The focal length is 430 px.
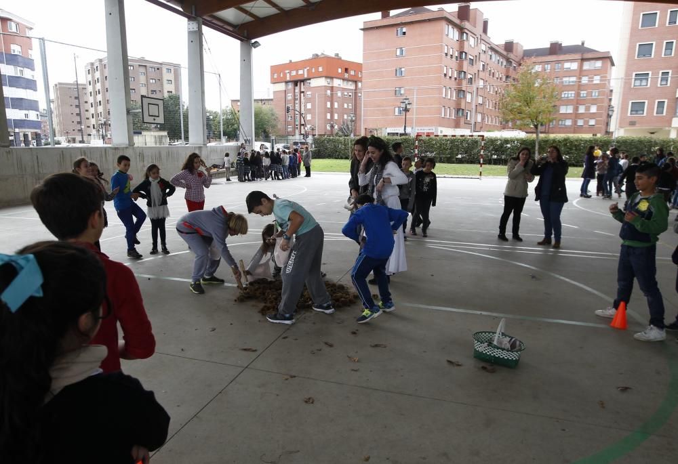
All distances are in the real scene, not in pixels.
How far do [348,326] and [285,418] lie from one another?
1.75 meters

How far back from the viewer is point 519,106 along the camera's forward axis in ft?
133

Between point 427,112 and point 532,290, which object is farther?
point 427,112

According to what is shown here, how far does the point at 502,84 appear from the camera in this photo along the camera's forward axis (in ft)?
254

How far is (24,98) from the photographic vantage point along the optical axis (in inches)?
564

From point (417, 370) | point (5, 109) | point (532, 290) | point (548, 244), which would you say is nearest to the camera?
point (417, 370)

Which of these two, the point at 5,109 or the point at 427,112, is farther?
the point at 427,112

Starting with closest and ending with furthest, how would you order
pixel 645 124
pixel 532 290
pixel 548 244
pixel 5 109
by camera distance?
pixel 532 290, pixel 548 244, pixel 5 109, pixel 645 124

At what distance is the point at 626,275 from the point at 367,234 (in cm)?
281

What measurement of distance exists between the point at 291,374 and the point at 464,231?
7.48m

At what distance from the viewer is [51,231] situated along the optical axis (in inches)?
75.3

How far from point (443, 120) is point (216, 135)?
40734mm

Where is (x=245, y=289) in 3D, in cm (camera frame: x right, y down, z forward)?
(-122, 76, 569)

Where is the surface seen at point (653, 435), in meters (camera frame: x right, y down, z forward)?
(2.15, 1.39, 2.96)

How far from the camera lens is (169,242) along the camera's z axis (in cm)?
887

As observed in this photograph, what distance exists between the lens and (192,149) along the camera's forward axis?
22.5 metres

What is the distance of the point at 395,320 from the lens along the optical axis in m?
4.96

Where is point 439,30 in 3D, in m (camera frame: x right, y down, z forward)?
(13.56, -27.21, 58.38)

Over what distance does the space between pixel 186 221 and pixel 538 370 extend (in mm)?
4456

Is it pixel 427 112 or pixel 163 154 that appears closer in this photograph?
pixel 163 154

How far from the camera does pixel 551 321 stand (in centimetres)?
496

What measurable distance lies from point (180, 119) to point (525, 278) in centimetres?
2130

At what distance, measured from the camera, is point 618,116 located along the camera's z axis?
48875 mm
